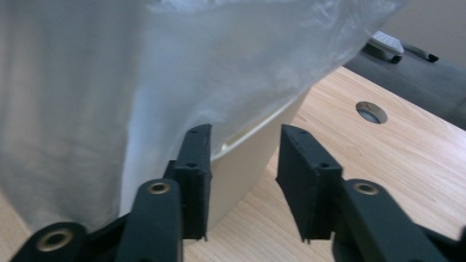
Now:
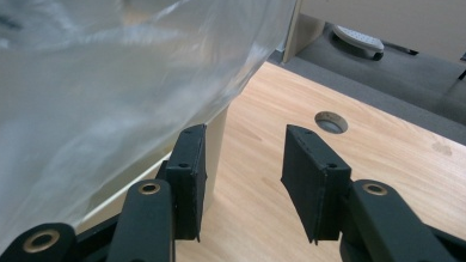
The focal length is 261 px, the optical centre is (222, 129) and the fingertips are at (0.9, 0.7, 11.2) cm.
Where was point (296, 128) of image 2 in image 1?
[450, 70]
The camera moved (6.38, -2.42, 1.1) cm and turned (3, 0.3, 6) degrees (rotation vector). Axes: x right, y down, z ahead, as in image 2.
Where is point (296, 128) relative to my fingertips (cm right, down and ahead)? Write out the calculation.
Same point in image 1: (450, 70)
Lens distortion: small
Without the rotation = (450, 70) rotated by (-3, -0.3, -6) degrees = (438, 61)
Disparity in x = 438 - 296 = 142 px
Pixels from centre = 438 - 222 = 216 px
Depth = (focal length * move right - pixels from centre * move ahead) / disparity = (261 * 6.38 - 216 * 1.1) / 142 = (1665.18 - 237.6) / 142 = 1427.58 / 142 = 10.1 cm
Right of the camera = (x - centre x) * depth / focal length = (296 - 222) * 10.1 / 261 = 2.9 cm
Down from the camera = (y - centre y) * depth / focal length = (128 - 129) * 10.1 / 261 = 0.0 cm
From the fingertips = (right, down, depth) - fingertips = (2.9, 0.0, 10.1) - (0.9, 0.7, 11.2) = (2.0, -0.7, -1.1) cm
Between the fingers? maybe
